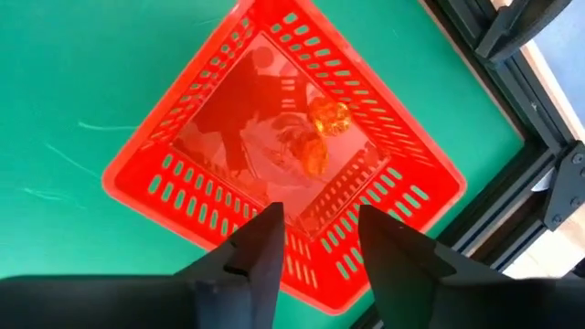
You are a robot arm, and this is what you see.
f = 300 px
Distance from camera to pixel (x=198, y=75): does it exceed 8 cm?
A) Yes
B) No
A) Yes
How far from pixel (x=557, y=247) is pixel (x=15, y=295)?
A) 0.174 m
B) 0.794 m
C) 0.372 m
C) 0.372 m
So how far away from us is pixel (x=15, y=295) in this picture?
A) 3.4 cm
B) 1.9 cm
A) 3.4 cm
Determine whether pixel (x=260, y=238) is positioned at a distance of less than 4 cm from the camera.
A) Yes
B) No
B) No
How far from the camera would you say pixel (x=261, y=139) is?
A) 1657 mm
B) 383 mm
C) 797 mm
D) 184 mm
D) 184 mm
